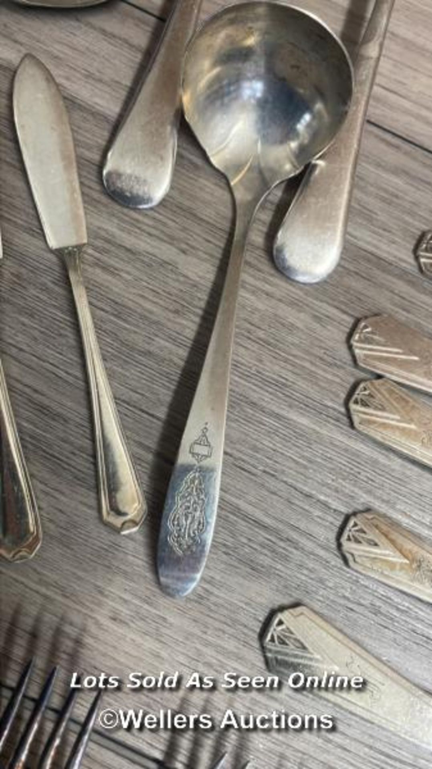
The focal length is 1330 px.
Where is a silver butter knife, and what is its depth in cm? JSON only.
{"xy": [71, 244], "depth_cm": 42.0}
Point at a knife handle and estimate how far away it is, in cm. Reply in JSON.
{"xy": [105, 421], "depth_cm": 40.2}
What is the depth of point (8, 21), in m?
0.444
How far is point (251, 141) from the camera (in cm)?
43.8
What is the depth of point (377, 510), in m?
0.406
